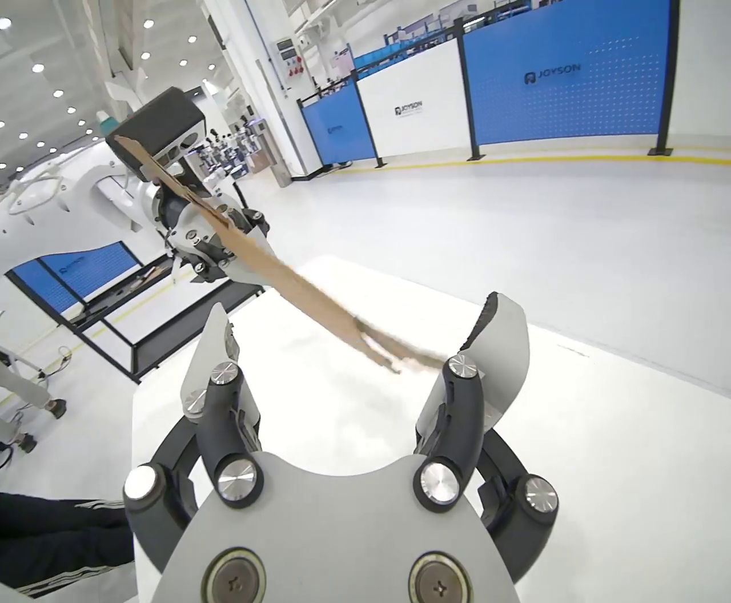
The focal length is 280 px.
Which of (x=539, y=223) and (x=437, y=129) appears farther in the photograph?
(x=437, y=129)

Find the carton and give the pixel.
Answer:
(274, 274)

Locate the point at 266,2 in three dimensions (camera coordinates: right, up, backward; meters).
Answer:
(-0.845, 3.614, -3.056)

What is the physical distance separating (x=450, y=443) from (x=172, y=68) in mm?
6793

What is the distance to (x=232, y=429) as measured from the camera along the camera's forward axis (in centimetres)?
7.3

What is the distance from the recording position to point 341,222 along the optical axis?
2776 mm

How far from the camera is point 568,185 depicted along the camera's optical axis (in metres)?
1.668

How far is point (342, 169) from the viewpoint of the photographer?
4.250 meters

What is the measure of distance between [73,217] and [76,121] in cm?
650.6

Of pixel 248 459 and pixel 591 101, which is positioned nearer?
pixel 248 459

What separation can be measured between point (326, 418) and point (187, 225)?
30.1cm

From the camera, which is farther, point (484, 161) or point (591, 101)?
point (484, 161)

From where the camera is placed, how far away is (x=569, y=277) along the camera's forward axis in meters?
1.214

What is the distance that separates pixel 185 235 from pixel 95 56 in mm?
6438

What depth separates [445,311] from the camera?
0.451 metres

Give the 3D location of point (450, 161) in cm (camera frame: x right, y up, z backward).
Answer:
(113.9, 141.9, -271.6)

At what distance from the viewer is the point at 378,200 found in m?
2.780

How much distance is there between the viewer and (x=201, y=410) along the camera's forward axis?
0.083m
